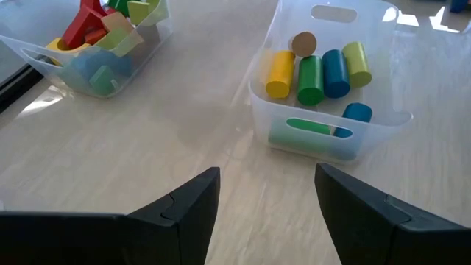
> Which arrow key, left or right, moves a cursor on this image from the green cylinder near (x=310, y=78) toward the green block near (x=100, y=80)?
Left.
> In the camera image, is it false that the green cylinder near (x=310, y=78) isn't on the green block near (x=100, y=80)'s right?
Yes.
